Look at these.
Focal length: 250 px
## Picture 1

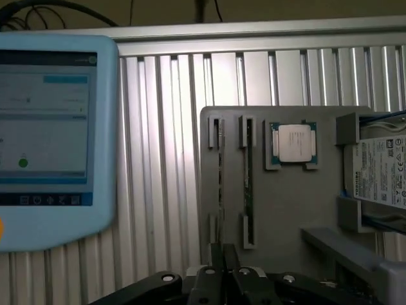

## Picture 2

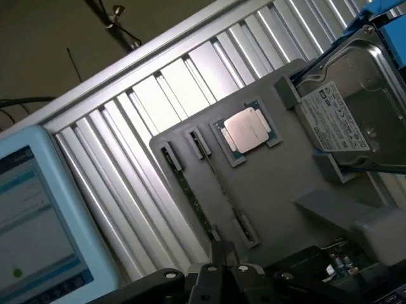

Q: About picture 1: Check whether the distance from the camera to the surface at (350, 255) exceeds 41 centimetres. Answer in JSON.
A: {"answer": false}
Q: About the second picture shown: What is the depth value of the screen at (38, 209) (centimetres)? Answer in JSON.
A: {"answer_cm": 27.1}
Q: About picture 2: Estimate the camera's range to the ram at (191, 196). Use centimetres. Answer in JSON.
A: {"answer_cm": 27.9}
